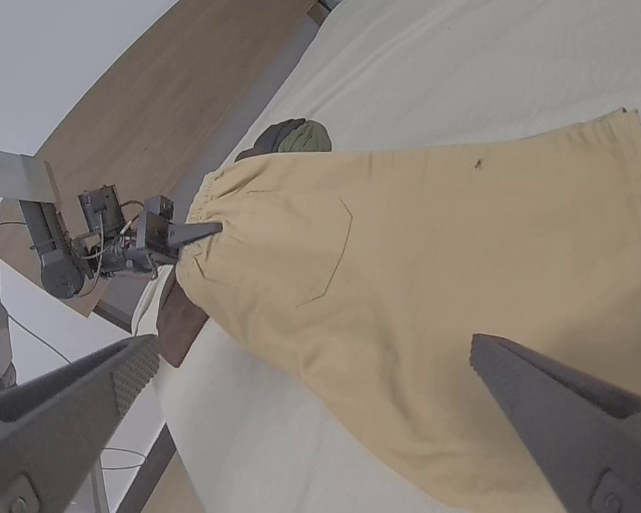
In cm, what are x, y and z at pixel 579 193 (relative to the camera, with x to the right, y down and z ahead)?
(18.2, -3.4, 20.1)

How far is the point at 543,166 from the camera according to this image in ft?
0.750

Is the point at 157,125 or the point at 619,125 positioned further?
the point at 157,125

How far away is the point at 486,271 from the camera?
0.718ft

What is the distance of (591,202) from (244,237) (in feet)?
1.068

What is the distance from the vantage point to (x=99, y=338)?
0.910 metres

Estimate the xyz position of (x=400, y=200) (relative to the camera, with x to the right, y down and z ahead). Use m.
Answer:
(0.075, -0.050, 0.310)

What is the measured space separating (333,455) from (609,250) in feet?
0.816

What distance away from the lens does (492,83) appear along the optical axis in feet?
1.066

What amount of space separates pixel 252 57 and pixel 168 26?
0.325m

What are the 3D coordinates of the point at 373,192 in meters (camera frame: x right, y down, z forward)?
(0.053, -0.061, 0.329)

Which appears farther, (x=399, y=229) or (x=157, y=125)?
(x=157, y=125)

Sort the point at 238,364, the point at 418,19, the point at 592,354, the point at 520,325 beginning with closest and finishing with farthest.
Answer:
the point at 592,354 → the point at 520,325 → the point at 238,364 → the point at 418,19

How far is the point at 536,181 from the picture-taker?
23.0cm

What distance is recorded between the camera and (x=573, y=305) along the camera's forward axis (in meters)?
0.168

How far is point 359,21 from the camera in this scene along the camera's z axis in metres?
0.828

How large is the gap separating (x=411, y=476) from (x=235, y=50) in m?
1.252

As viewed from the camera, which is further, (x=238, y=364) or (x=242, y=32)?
(x=242, y=32)

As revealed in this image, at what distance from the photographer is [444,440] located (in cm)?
19.8

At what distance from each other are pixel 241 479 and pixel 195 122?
0.989 meters

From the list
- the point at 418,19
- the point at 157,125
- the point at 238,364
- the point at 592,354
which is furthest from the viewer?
the point at 157,125

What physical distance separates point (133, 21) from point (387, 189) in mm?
1138

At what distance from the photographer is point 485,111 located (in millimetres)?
318
